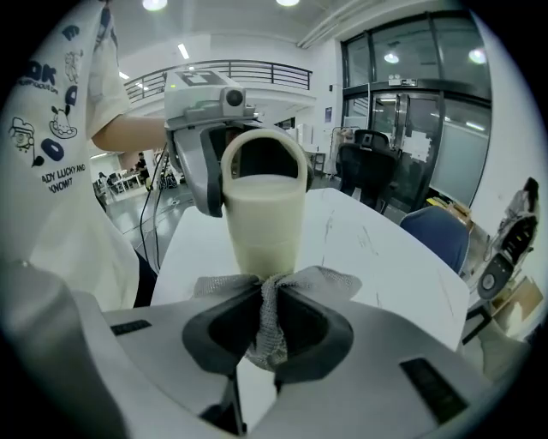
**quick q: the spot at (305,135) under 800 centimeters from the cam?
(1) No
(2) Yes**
2

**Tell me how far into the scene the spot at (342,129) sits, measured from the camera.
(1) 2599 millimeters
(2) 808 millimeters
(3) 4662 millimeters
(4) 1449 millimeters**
1

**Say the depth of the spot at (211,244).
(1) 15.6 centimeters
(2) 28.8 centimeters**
2

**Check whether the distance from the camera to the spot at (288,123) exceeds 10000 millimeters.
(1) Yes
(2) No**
2

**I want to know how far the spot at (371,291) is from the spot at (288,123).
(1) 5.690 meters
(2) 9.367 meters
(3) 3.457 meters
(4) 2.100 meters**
1

